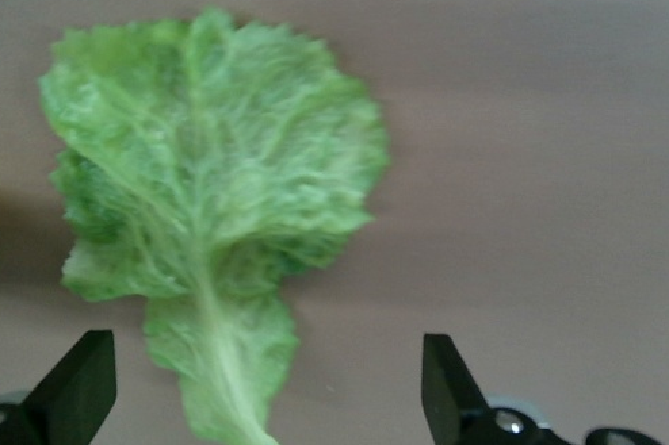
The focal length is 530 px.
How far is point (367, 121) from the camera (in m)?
0.175
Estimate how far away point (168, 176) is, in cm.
17.0
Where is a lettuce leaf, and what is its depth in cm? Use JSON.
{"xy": [210, 221], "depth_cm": 17.6}
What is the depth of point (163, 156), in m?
0.169
